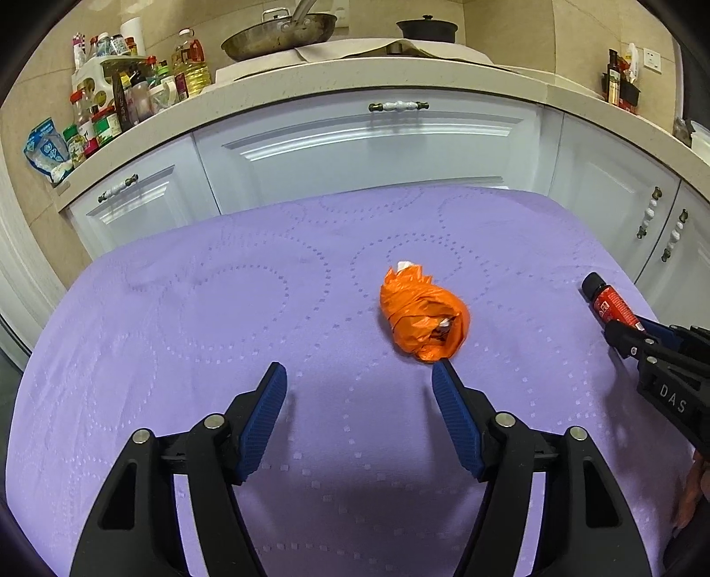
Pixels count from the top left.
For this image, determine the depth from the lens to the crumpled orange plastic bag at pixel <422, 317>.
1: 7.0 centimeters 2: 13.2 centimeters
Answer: 2
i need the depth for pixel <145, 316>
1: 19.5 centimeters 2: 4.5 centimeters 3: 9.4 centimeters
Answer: 1
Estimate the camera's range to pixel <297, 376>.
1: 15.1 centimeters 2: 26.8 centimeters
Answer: 1
